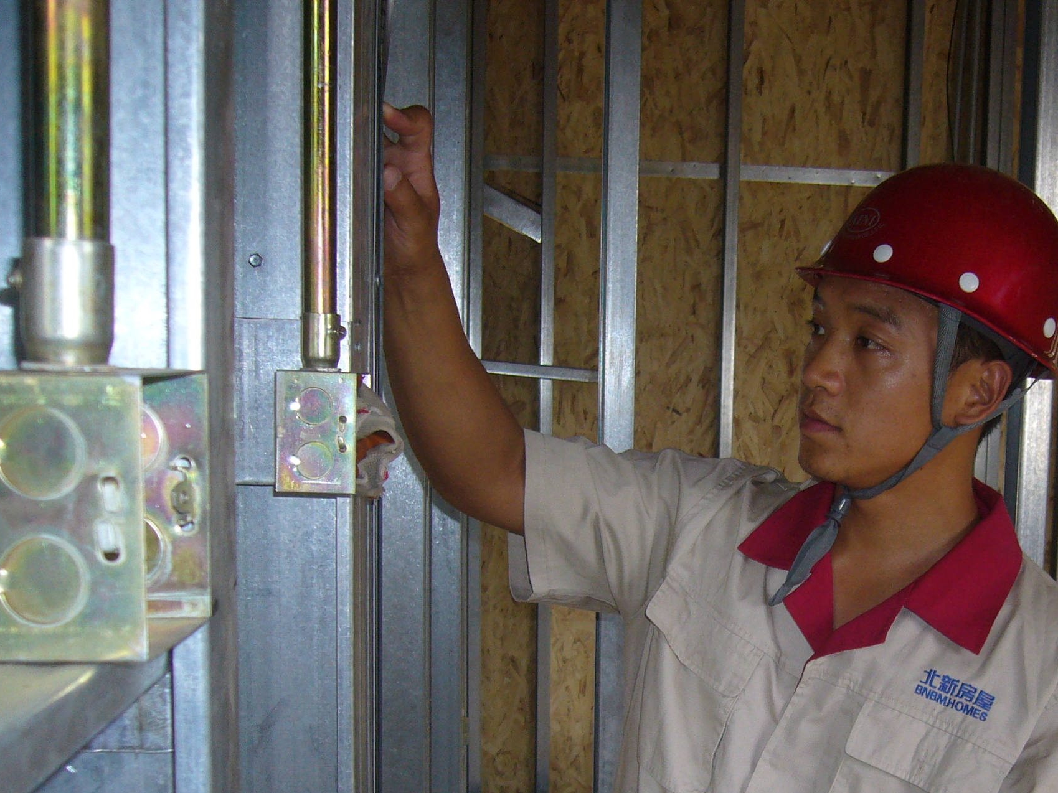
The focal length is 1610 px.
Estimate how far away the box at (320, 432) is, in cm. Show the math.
Opposite edges: (315, 370), (314, 493)
Physical span ≈ 8.0 cm
Span in the image = √((315 - 314)² + (493 - 370)²) = 123 px
Distance from the camera = focal length × physical span / span in the image = 1610 × 8.0 / 123 = 104.7 cm
